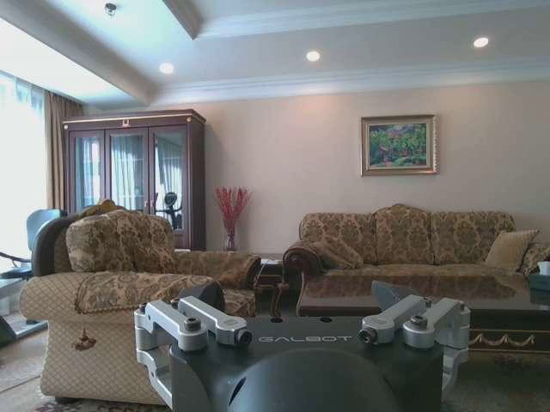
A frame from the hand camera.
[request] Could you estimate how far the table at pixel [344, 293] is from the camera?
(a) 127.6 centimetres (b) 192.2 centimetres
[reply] b
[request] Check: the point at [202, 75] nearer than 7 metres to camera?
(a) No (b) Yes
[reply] b
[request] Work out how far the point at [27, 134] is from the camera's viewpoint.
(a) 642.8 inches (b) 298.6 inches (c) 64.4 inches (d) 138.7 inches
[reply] d
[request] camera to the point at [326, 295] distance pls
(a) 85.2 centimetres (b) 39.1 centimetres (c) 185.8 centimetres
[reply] c
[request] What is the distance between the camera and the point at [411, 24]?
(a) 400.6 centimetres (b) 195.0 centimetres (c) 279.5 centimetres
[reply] c
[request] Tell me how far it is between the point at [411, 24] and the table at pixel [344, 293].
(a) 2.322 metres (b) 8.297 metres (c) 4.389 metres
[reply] a
